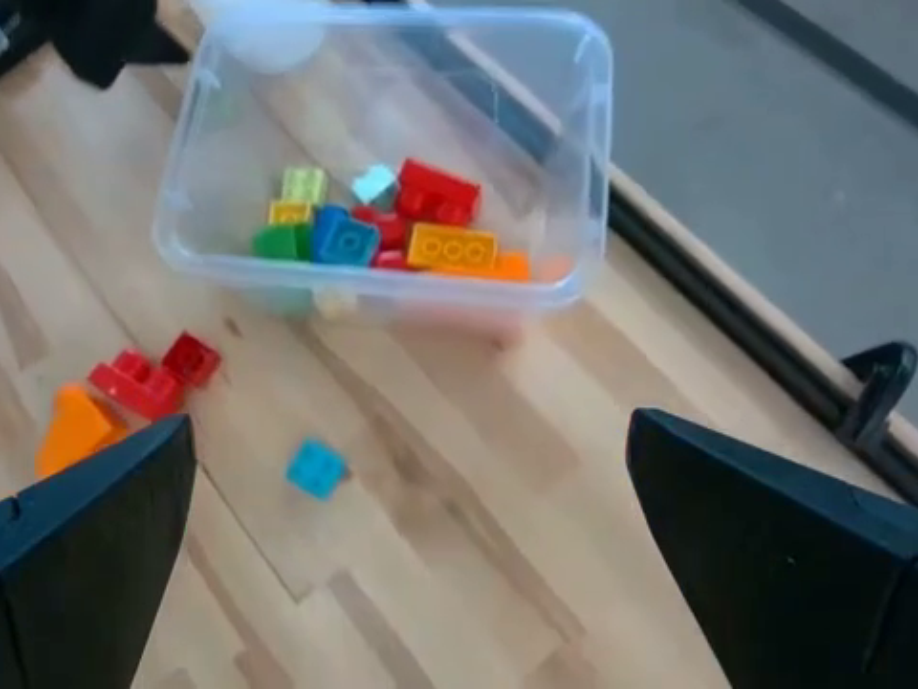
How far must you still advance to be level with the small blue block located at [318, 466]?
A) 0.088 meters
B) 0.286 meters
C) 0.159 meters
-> B
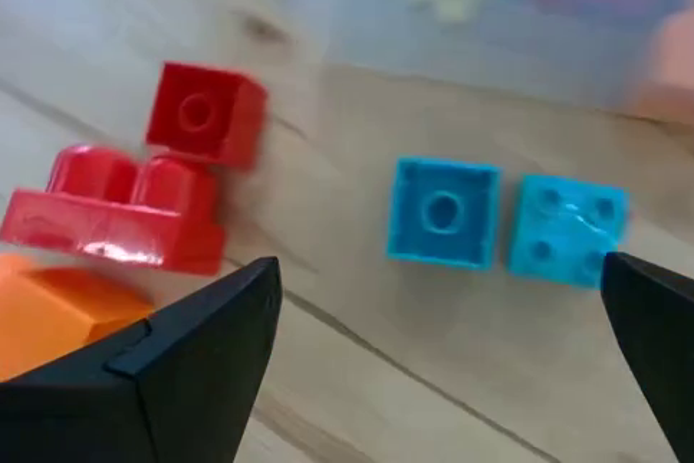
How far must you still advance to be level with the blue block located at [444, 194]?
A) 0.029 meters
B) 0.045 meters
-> B
